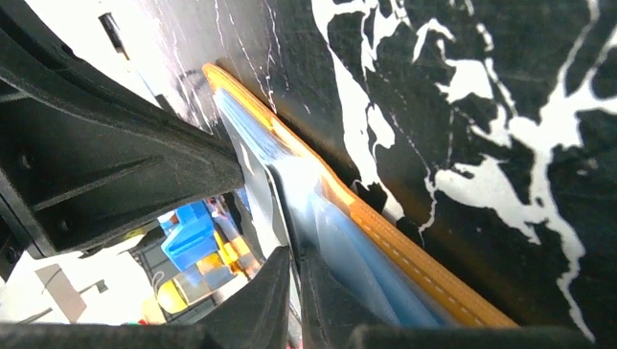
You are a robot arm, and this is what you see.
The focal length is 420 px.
Let me check the distance from the surface at <391, 121> to the surface at <129, 6>. Use m.
=> 0.295 m
Looking at this photo, is the surface at <99, 185> or the surface at <391, 121> farther from where the picture was taken?
=> The surface at <99, 185>
Find the distance between the surface at <467, 201> and the camera. Use m.
=> 0.065 m
If you stretched a string from the surface at <403, 285> straight to the surface at <467, 201>, how long would it be? Use m.
=> 0.038 m
Judging by depth only, is the surface at <83, 244> nearer to the viewer than the surface at <129, 6>? True or false?
=> True
Which is further into the scene, the surface at <403, 285> or the surface at <226, 7>?
=> The surface at <226, 7>
